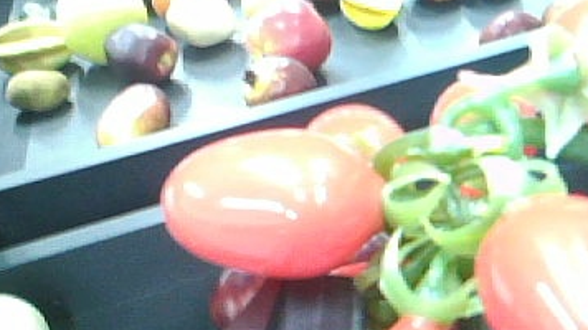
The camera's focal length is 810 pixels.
In reality, the green oval fruit at (32, 91) is 0.051 m wide.
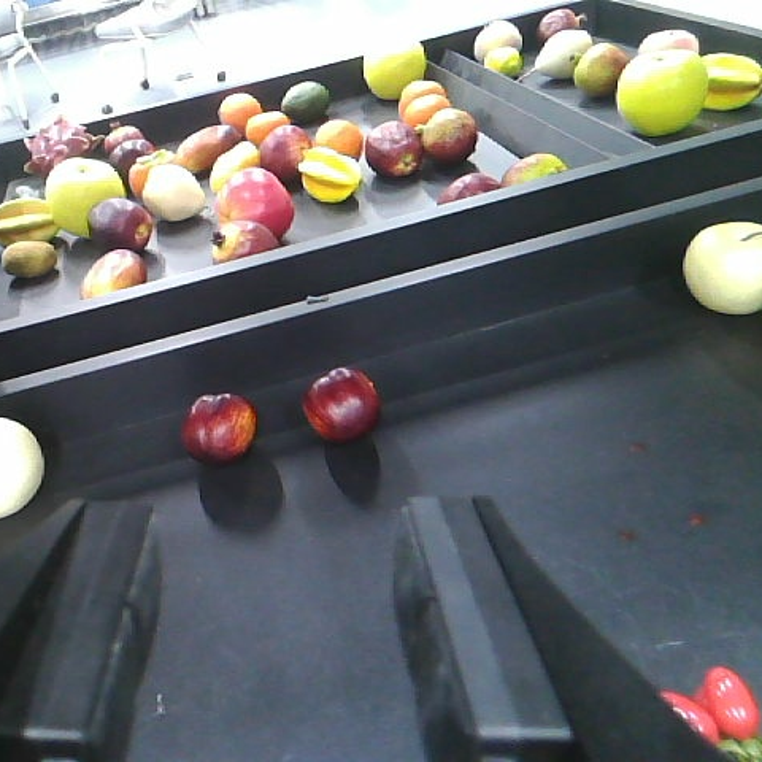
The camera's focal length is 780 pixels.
In reality, the green fruit at (307, 99) is 0.084 m wide.
